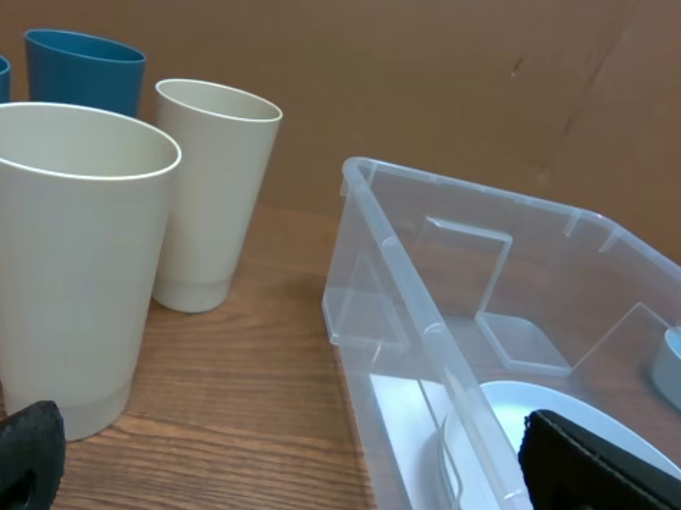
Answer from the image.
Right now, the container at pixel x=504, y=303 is 448 mm from the gripper tips.
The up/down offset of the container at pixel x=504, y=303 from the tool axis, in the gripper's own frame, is 182 mm down.
